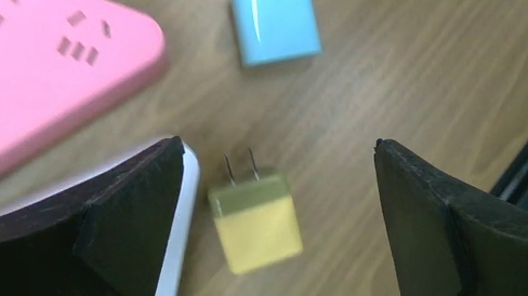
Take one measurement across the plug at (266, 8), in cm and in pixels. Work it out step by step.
Actual size ≈ 4.1 cm
Edges: (234, 15), (311, 0)
Size in the image = √((311 - 234)² + (15 - 0)²) = 78 px
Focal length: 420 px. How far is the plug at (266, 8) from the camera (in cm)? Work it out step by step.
Distance = focal length × actual size / size in the image = 420 × 4.1 / 78 = 22.1 cm
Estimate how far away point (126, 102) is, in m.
0.225
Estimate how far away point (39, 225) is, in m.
0.075
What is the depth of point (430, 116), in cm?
26.4
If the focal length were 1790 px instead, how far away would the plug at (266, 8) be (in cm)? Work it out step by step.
Distance = focal length × actual size / size in the image = 1790 × 4.1 / 78 = 94.1 cm
